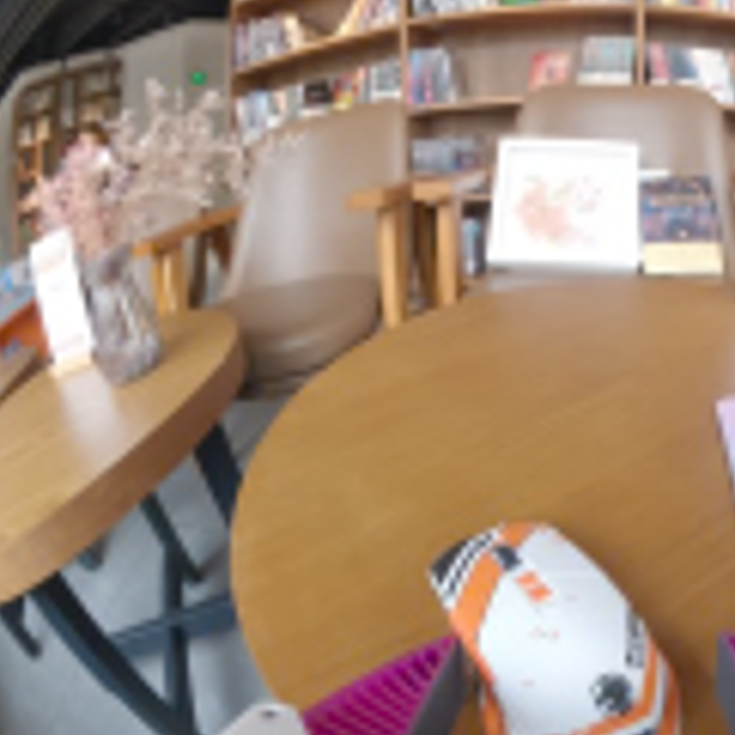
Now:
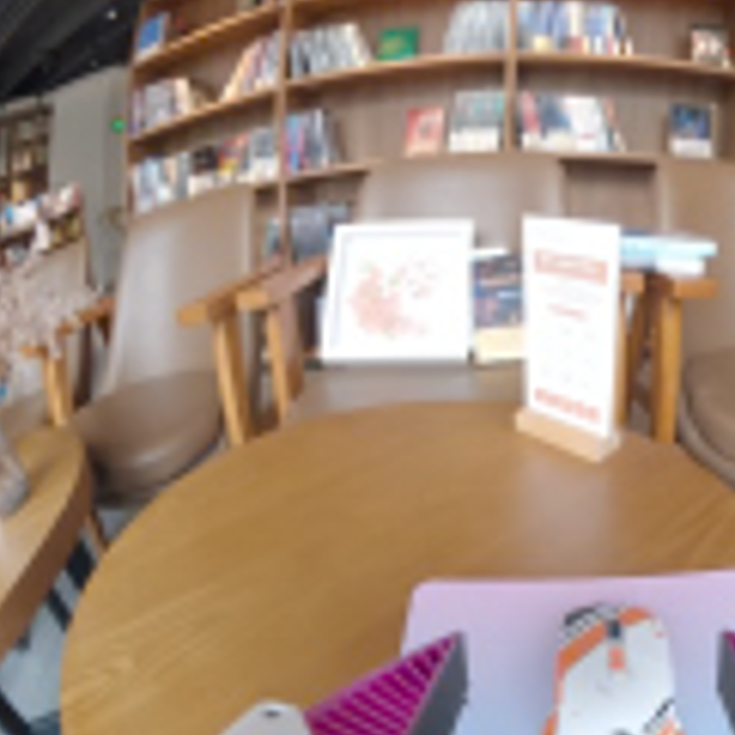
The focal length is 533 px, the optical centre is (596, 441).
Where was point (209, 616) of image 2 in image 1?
[479, 427]
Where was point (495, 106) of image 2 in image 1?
[623, 53]
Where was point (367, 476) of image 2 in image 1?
[617, 325]
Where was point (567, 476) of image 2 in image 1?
out of view
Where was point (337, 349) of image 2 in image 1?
[502, 252]
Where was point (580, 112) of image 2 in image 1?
[707, 64]
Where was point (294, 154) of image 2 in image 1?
[417, 89]
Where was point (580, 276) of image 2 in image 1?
out of view
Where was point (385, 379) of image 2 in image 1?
[557, 282]
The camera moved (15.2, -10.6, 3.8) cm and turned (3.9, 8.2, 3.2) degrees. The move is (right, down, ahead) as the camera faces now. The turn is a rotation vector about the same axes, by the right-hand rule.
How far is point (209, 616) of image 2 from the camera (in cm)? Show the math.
Same point in image 1: (479, 427)
Lens distortion: too large to triangulate
Estimated depth ≈ 28.7 cm
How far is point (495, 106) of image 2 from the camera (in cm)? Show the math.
Same point in image 1: (623, 53)
Lens distortion: too large to triangulate
Estimated depth ≈ 153.2 cm
